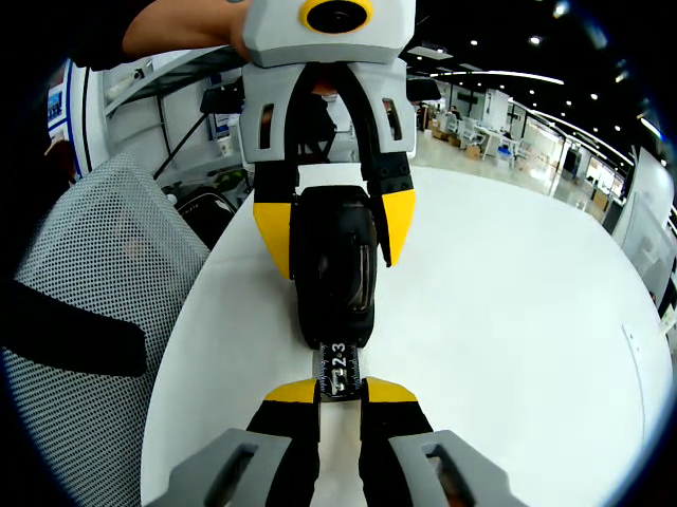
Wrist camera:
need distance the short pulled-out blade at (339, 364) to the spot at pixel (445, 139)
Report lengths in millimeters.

5040

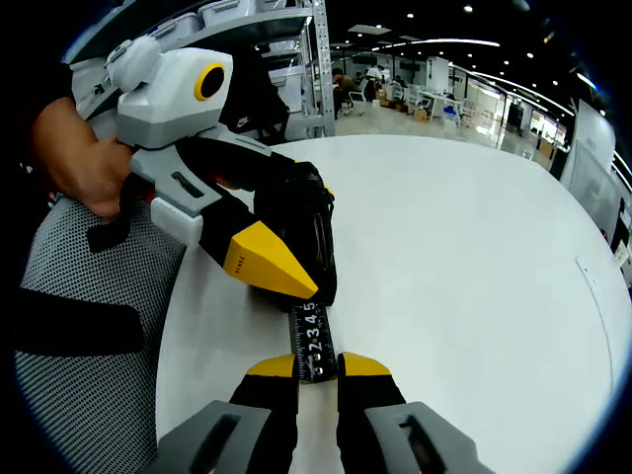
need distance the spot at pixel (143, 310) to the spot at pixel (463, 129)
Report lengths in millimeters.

4932

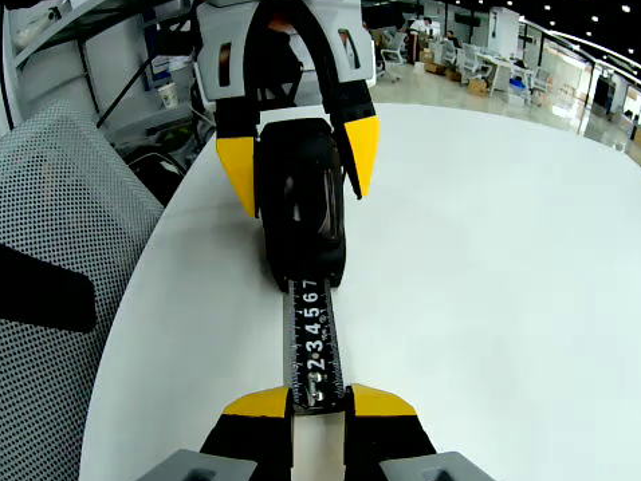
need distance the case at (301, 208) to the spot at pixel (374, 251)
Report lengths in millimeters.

74

